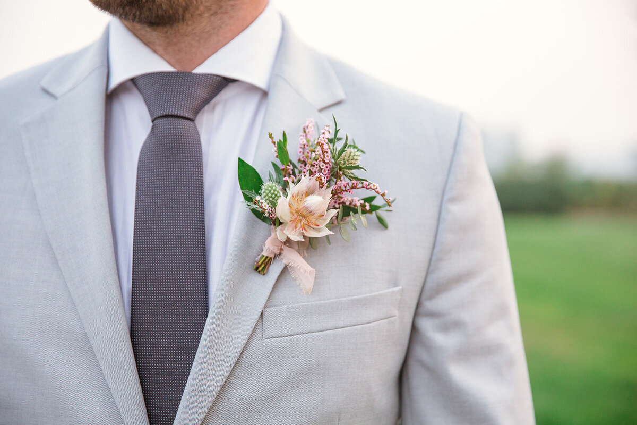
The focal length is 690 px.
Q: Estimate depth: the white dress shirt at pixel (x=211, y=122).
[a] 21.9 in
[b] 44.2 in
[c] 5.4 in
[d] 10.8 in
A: [a]
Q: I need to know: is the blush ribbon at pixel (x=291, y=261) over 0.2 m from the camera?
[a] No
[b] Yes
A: [b]
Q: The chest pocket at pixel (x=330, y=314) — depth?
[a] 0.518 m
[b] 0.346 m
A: [a]
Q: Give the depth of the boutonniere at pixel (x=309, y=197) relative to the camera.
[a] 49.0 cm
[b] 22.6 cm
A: [a]
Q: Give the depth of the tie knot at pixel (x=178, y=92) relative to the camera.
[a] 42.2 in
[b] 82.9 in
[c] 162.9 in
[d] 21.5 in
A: [d]
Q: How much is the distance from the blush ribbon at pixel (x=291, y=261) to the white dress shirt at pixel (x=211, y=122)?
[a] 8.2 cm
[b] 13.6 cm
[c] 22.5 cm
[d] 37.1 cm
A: [b]
